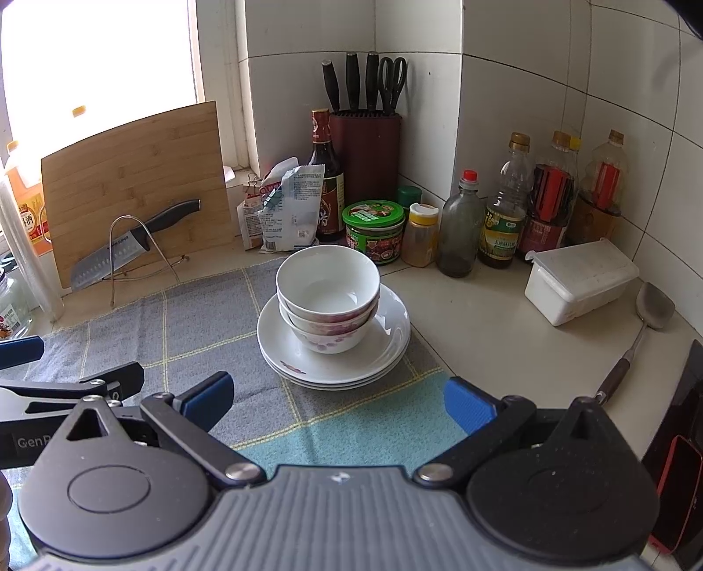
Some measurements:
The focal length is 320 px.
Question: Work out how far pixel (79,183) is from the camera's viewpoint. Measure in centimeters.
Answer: 40.4 cm.

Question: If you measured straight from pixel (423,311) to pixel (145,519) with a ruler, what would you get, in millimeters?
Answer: 450 mm.

